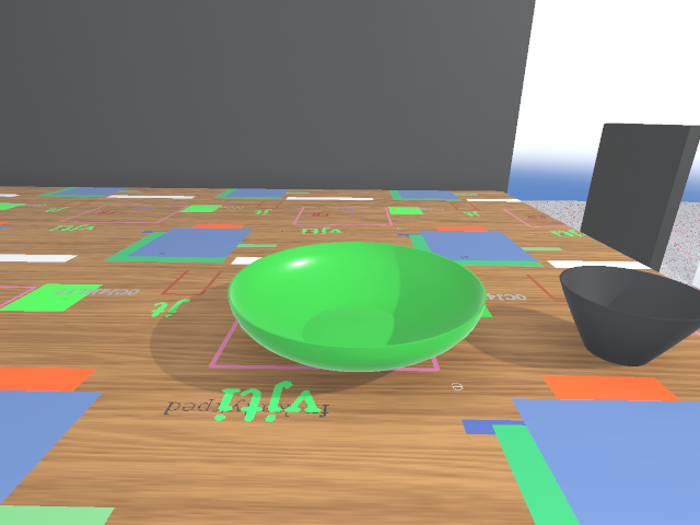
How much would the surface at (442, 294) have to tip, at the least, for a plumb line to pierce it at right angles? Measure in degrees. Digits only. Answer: 40
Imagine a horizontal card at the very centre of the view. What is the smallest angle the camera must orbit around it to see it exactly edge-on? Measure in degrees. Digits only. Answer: 21
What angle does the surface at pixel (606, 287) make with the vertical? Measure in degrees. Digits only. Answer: 26
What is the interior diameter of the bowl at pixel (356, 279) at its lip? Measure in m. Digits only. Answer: 0.176
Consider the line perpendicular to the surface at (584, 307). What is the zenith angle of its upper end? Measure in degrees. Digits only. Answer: 65
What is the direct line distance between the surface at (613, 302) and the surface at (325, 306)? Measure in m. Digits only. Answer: 0.224
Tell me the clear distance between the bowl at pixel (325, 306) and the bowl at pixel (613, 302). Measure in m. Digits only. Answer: 0.053
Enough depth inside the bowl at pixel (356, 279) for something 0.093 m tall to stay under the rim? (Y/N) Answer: N
